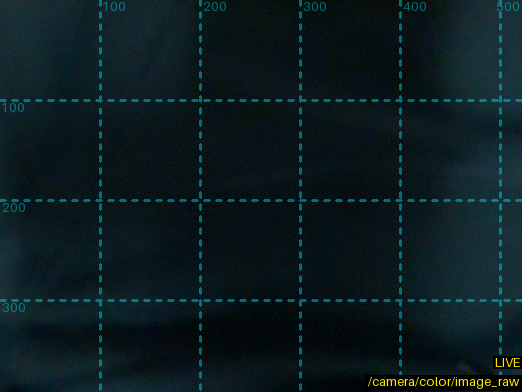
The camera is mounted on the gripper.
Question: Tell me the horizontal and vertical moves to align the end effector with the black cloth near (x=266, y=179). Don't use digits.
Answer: right by sixteen millimetres / up by nine millimetres

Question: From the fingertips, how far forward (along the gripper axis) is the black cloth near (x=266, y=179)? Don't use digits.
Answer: ninety-four millimetres

